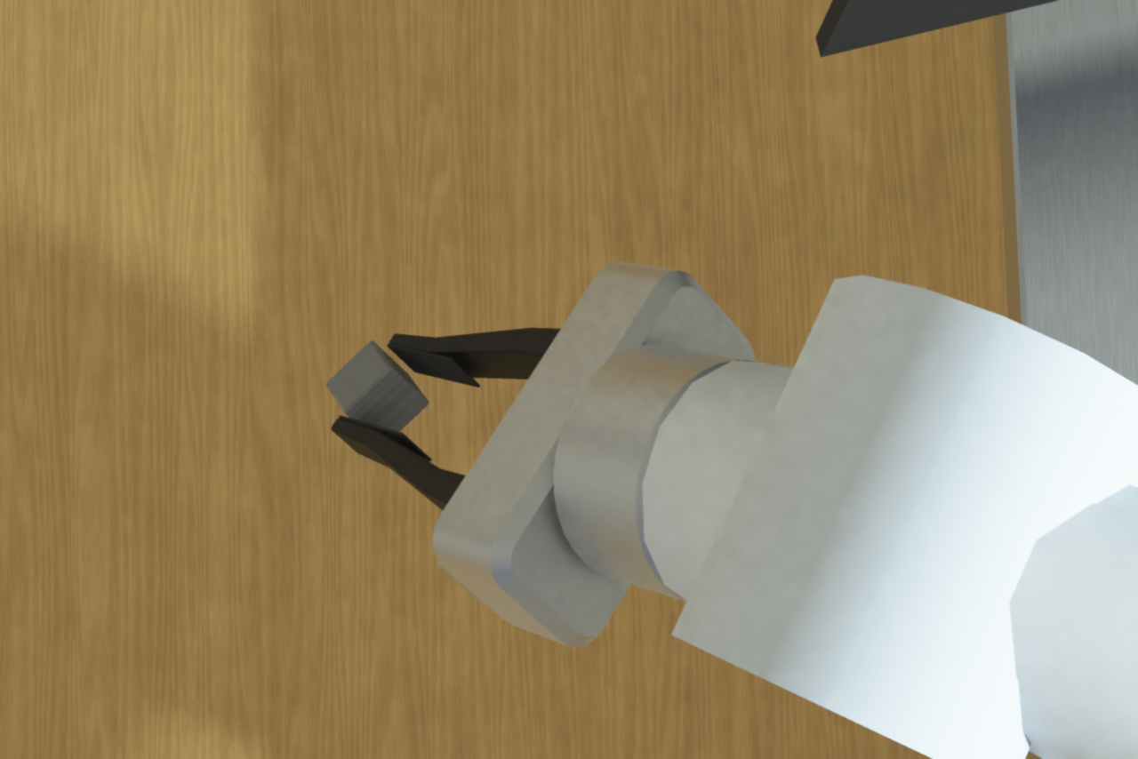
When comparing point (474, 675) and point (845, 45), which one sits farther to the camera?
point (474, 675)

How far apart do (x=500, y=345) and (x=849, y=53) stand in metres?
0.93

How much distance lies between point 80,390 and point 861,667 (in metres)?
1.13

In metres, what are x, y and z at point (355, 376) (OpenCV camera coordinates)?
(-0.077, -0.001, 0.719)

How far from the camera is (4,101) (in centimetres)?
154.1

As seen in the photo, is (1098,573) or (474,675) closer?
(1098,573)

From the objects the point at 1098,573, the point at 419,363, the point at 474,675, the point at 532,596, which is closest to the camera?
the point at 1098,573

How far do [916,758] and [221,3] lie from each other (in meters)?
0.79

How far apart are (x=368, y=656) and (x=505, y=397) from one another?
0.725 ft

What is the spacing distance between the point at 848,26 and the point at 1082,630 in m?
0.30

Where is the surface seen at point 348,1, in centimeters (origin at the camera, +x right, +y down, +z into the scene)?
(-17.2, -29.5, 154.9)

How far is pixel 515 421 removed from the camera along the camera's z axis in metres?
0.62

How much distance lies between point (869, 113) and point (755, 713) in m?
0.47

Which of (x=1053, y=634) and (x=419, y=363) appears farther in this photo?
(x=419, y=363)

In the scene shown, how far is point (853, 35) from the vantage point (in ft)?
2.42

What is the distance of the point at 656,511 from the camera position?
1.836 ft

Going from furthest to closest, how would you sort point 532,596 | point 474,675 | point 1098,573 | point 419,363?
1. point 474,675
2. point 419,363
3. point 532,596
4. point 1098,573

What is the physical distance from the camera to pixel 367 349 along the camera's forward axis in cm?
72.5

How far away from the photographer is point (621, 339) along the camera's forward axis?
2.012ft

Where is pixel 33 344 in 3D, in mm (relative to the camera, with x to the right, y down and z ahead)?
(-410, -27, 1522)

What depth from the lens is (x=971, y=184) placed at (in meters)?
1.53

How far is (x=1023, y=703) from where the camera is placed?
49.7cm

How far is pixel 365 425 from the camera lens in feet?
2.31
